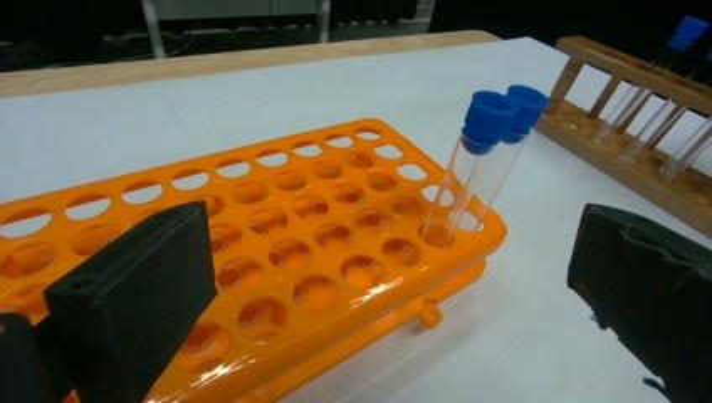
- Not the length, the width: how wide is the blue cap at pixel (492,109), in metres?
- 0.015 m
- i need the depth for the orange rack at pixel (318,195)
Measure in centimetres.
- 18.9 cm
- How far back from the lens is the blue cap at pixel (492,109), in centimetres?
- 12.6 cm
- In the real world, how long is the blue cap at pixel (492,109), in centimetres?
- 2.3 cm
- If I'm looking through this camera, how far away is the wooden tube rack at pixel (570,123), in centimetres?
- 36.6 cm
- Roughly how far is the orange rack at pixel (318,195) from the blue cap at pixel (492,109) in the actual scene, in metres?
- 0.096 m
